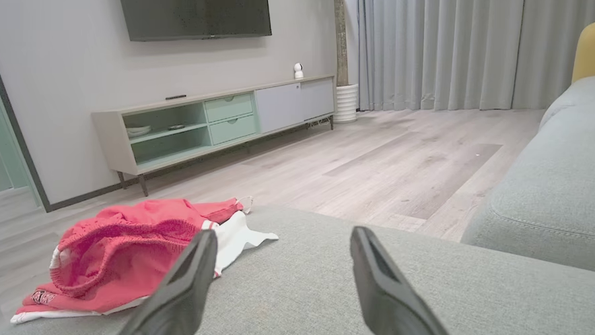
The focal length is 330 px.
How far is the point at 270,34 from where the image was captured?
3.03 metres

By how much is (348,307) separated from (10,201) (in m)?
2.87

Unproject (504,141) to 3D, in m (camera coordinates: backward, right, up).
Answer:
(-2.241, 1.340, 0.160)

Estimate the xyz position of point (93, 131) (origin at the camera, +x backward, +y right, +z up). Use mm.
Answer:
(-2060, -1290, 228)

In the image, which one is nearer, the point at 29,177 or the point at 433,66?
the point at 29,177

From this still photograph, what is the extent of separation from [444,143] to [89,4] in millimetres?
2410

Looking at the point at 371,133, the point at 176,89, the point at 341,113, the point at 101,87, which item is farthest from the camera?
the point at 341,113

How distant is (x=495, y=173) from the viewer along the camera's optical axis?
168.6 cm

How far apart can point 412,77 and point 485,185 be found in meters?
2.62

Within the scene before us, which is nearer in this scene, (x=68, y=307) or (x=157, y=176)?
(x=68, y=307)

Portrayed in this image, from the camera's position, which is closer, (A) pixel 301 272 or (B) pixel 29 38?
(A) pixel 301 272

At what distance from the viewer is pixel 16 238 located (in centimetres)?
154.0

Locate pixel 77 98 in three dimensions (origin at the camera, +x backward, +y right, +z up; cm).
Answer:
(-197.9, -132.4, 42.0)

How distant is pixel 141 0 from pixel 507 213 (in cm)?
235.4

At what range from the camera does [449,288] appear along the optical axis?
0.31 meters

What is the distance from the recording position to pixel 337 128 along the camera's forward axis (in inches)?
133.77

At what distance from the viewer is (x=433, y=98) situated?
12.480 feet

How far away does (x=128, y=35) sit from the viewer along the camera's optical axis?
7.142 feet

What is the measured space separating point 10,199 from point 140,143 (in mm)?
1211

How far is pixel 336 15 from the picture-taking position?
138.15 inches

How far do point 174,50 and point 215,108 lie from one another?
21.72 inches

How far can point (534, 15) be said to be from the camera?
311.2 cm

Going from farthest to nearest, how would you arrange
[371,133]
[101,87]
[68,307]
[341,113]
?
[341,113] → [371,133] → [101,87] → [68,307]
